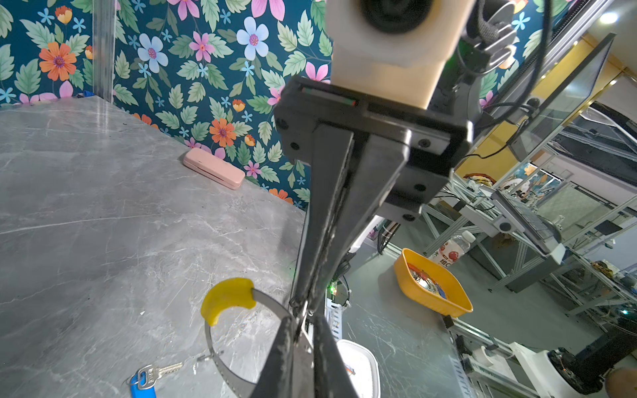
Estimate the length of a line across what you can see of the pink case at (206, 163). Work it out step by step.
True span ≈ 16.4 cm
Opposite edges: (186, 154), (241, 181)
Span in the image = √((241 - 186)² + (181 - 154)²) = 61 px
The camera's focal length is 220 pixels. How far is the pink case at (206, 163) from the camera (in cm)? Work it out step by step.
Depth = focal length · true span / span in the image = 220 · 16.4 / 61 = 59.1 cm
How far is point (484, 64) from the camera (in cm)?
17.7
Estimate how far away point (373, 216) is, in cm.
10.4
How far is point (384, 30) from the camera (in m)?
0.065
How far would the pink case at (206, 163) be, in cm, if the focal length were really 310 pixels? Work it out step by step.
Depth = focal length · true span / span in the image = 310 · 16.4 / 61 = 83.3 cm
